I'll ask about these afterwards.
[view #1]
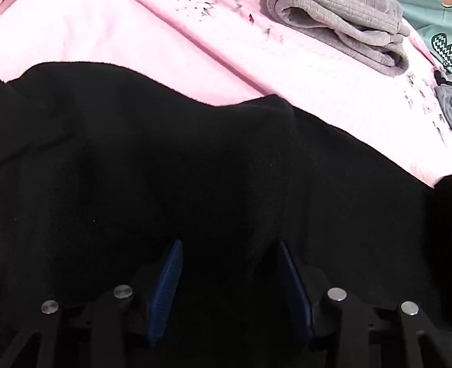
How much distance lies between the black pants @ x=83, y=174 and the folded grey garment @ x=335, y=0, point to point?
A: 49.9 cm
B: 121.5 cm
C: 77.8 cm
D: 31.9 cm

D

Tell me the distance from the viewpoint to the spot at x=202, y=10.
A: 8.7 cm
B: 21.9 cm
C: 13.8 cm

B

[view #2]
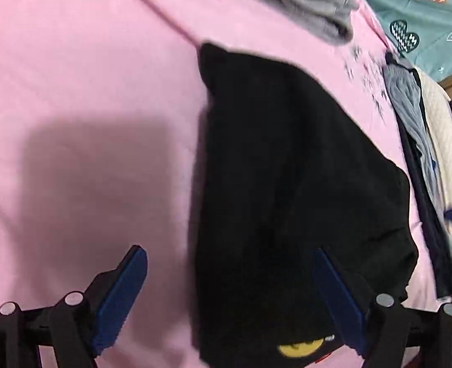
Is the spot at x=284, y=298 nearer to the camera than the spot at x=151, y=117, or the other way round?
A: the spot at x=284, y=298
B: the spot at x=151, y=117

A

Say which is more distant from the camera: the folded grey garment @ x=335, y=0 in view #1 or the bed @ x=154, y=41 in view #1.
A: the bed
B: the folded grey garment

B

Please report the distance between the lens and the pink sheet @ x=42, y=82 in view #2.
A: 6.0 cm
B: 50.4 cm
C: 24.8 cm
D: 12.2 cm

D

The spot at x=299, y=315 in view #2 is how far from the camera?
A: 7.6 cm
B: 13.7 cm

B

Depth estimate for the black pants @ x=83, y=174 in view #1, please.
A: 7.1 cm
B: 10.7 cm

B

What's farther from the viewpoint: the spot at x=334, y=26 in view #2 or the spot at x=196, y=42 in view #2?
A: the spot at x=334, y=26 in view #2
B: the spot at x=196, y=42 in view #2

A

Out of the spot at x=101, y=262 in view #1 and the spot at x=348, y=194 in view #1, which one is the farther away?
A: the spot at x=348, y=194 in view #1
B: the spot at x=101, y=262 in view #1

A

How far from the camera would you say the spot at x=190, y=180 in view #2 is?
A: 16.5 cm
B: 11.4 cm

A

